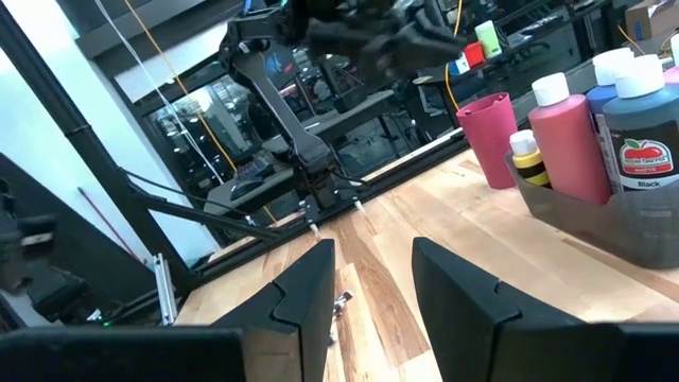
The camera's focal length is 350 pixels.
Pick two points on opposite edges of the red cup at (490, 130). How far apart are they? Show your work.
Real span ≈ 14.3 cm
Edge pixels: (480, 99), (510, 187)
Span in pixels = √((510 - 480)² + (187 - 99)²) = 93 px
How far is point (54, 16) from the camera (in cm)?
323.2
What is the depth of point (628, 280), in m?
0.29
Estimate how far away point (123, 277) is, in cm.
300.9
